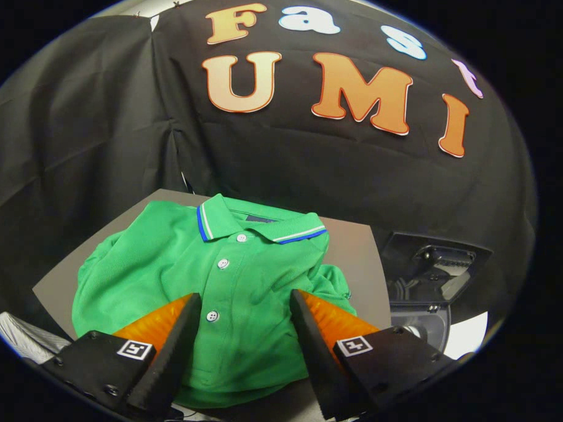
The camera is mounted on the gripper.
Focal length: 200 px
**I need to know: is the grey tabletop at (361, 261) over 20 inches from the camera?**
No.

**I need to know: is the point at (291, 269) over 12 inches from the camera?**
No.

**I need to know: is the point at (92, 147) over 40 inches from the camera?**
No.

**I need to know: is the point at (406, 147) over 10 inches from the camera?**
Yes.

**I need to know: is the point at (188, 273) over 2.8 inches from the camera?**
Yes.

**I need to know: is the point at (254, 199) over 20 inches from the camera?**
Yes.

